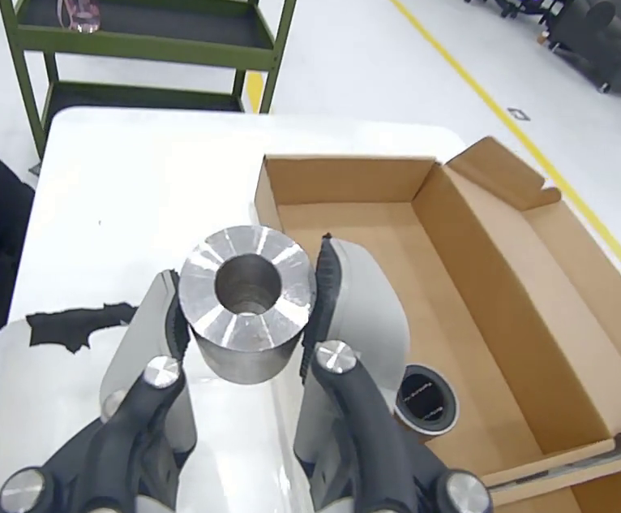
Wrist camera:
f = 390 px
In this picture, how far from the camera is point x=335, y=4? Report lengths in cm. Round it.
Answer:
Around 271 cm
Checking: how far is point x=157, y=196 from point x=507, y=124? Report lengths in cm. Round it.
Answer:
Around 221 cm
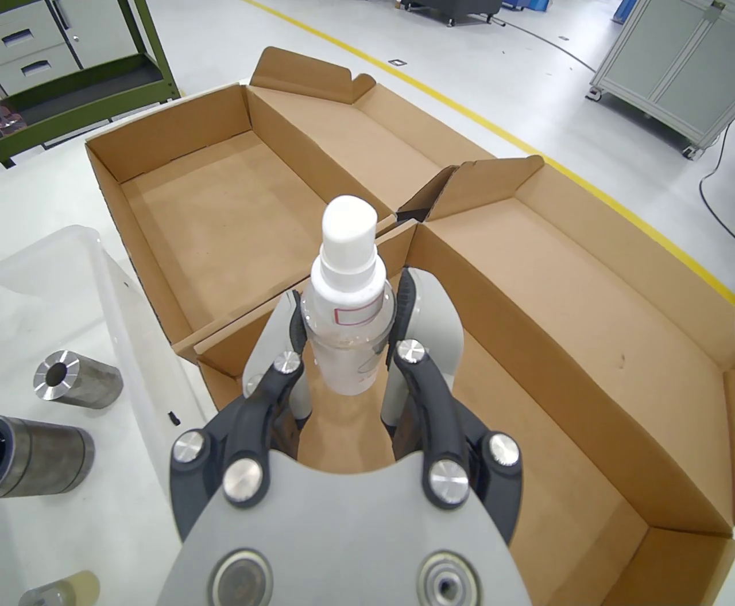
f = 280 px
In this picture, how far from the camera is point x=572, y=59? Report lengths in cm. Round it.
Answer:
Around 222 cm
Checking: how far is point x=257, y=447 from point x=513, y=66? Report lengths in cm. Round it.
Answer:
Around 296 cm
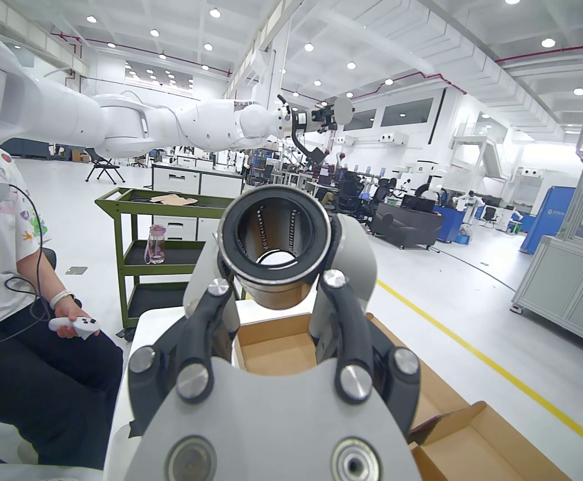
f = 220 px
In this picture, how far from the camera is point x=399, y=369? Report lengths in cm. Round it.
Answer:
Around 6 cm
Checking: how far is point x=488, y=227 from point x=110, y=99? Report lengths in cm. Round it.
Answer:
Around 731 cm
